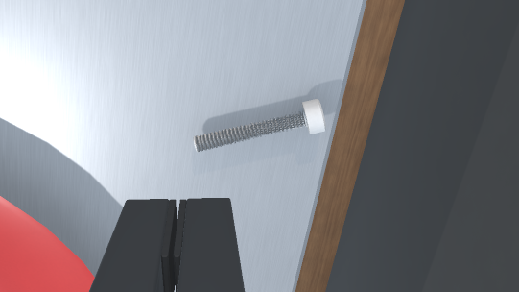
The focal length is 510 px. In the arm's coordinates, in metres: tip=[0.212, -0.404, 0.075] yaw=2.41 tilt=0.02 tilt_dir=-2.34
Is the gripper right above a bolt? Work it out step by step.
Bolt: at (266, 127)
Spot straight below the gripper: (196, 84)
Error right in the image ≈ 0.024 m
Error up in the image ≈ -0.013 m
Image right, in the arm's axes = (cos(yaw), sin(yaw)) = (cos(2.41), sin(2.41)) = (-0.744, 0.668)
Image up, in the arm's axes = (-sin(yaw), cos(yaw)) = (-0.668, -0.744)
Move = error right × image right + error up × image up = 0.024 × (-0.744, 0.668) + (-0.013) × (-0.668, -0.744) = (-0.009, 0.026) m
New position = tip + move = (0.212, -0.404) + (-0.009, 0.026) = (0.203, -0.378) m
Length of the move = √((-0.009)² + 0.026²) = 0.028 m
Lined up (within 0.02 m)? 0.028 ≥ 0.02, so no
